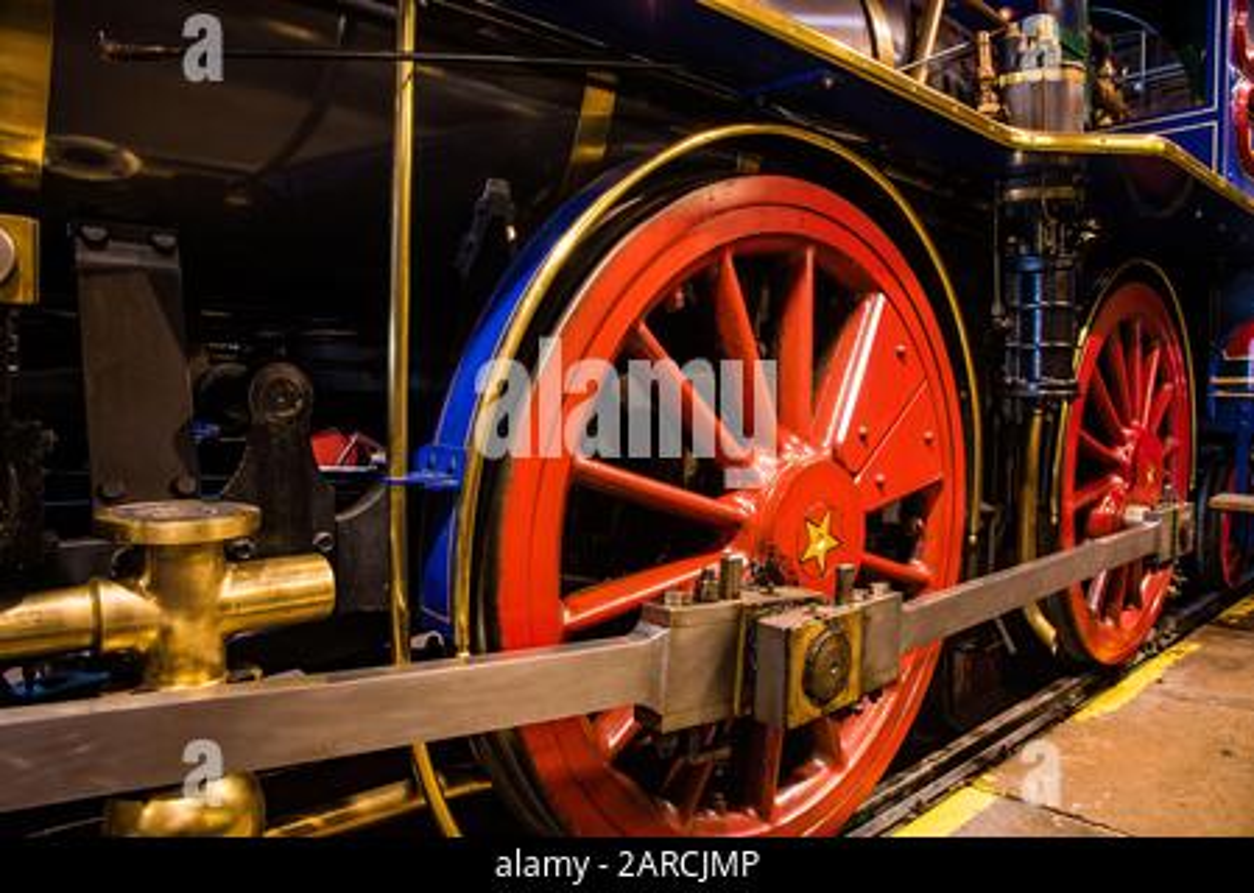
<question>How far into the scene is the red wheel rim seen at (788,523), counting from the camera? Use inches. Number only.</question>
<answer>102.0</answer>
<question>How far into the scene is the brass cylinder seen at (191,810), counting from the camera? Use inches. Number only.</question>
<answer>73.9</answer>
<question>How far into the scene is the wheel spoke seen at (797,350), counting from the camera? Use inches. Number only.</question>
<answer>108.2</answer>
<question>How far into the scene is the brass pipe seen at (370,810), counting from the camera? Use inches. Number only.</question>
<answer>87.5</answer>
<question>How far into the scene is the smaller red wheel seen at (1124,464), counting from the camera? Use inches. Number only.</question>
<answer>160.3</answer>
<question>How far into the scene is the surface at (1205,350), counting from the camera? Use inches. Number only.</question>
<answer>201.9</answer>
